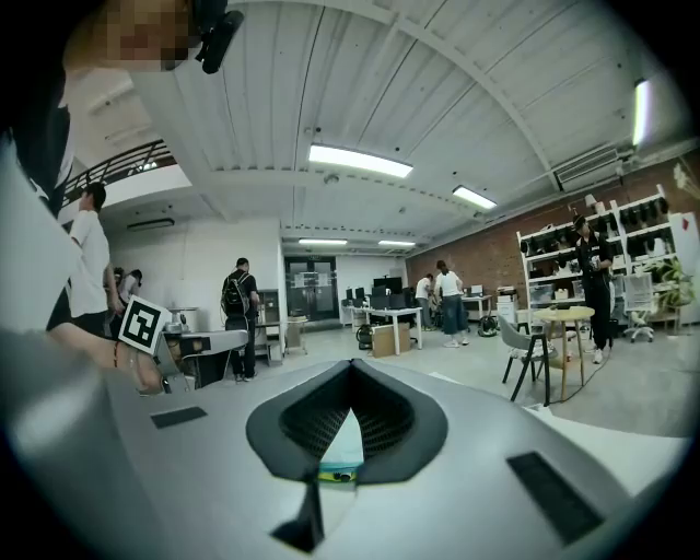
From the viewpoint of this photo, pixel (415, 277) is 20 feet away.
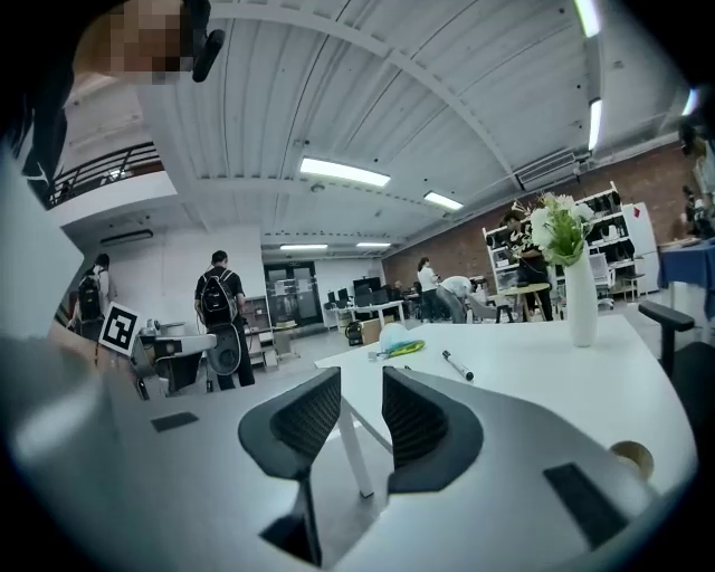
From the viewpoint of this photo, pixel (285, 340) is 11 feet away.
